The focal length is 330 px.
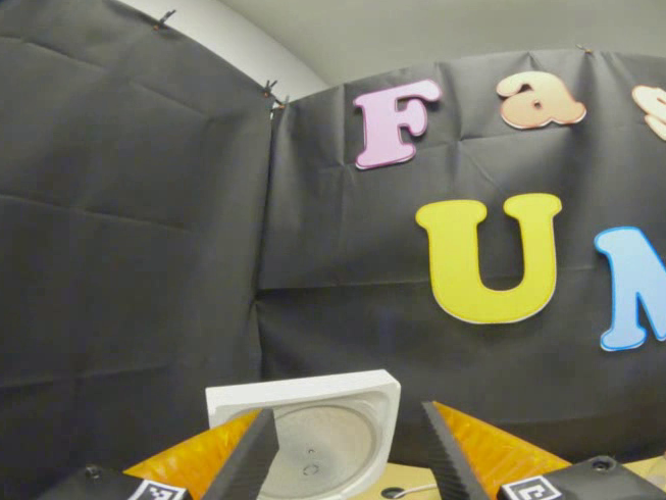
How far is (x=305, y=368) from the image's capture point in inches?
35.73

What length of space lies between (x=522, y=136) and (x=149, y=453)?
53.40 inches

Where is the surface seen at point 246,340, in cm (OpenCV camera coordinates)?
(-28.4, 32.9, 99.3)

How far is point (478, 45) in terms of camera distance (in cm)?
183.7

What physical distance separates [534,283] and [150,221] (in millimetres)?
947

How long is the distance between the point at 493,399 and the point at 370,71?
2962mm

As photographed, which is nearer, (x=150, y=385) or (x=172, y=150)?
(x=150, y=385)

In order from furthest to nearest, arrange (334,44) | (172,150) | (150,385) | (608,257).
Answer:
1. (334,44)
2. (172,150)
3. (150,385)
4. (608,257)

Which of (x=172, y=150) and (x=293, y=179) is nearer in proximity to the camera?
(x=172, y=150)

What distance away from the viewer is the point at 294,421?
1.123 ft

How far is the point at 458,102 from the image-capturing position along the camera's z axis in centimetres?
85.6

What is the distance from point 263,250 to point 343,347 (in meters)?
0.475

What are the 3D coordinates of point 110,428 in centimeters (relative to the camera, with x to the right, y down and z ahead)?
(-52.5, 45.1, 51.3)

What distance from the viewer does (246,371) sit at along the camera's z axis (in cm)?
95.8

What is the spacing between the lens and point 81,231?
561 millimetres

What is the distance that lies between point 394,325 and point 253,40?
2.505 metres

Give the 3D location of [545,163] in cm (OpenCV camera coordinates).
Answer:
(52.9, -25.7, 67.0)

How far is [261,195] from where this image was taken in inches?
46.43

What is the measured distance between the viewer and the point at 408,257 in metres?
0.819

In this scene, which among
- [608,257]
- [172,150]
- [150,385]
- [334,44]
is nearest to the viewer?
[608,257]

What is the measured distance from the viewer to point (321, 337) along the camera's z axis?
0.899 meters

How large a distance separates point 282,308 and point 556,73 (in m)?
1.209

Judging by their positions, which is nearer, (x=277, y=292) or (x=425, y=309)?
(x=425, y=309)
